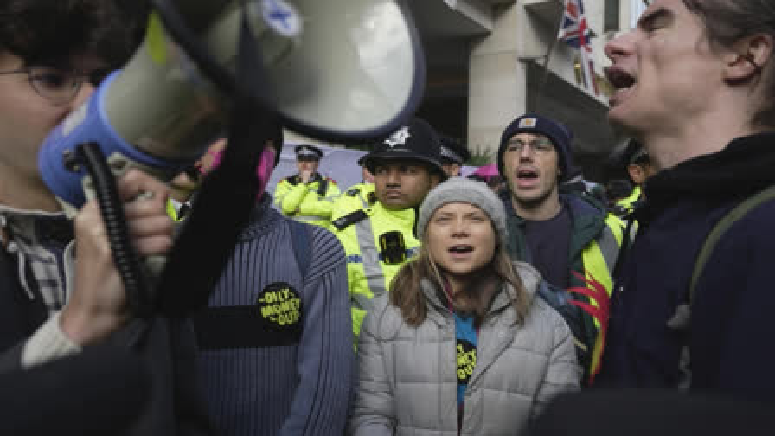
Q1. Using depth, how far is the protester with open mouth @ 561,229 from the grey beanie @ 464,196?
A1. It comes to 0.50 m.

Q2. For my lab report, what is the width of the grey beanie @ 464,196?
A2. Maybe 0.18 m.

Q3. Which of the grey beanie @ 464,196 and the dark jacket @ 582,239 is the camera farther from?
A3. The dark jacket.

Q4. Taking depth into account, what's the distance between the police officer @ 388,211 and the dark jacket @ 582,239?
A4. 0.54 m or so.

